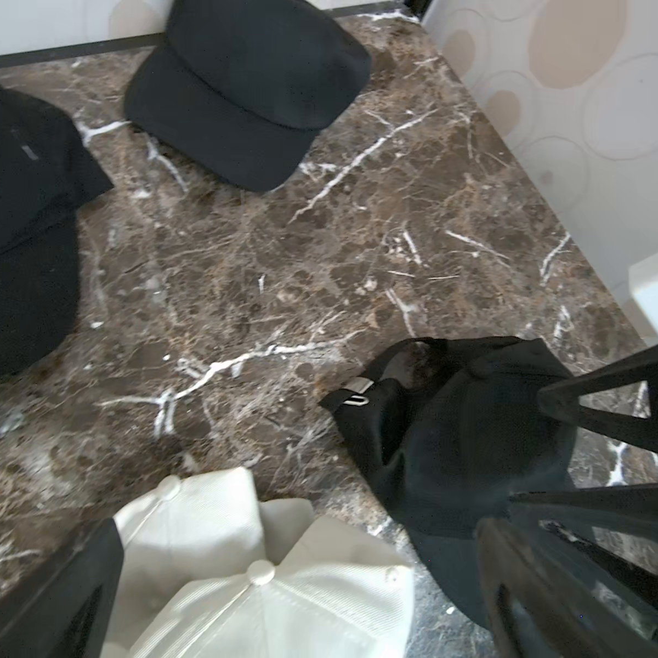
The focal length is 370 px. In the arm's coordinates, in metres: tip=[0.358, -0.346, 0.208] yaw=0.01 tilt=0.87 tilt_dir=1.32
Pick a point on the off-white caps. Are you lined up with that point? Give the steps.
Off-white caps: at (259, 569)
Going straight down, the gripper lands at: (228, 502)
Error right in the picture ≈ 0.015 m
Error up in the picture ≈ -0.029 m
Picture right, in the arm's axes = (cos(yaw), sin(yaw)) = (cos(0.01), sin(0.01)) = (1.000, 0.010)
Picture up, in the arm's axes = (-sin(yaw), cos(yaw)) = (-0.010, 1.000)
Move = error right × picture right + error up × picture up = 0.015 × (1.000, 0.010) + (-0.029) × (-0.010, 1.000) = (0.015, -0.029) m
Goal = tip + move = (0.358, -0.346) + (0.015, -0.029) = (0.373, -0.375) m
Length of the move = √(0.015² + (-0.029)²) = 0.033 m
Lined up (within 0.02 m)? 0.033 ≥ 0.02, so no
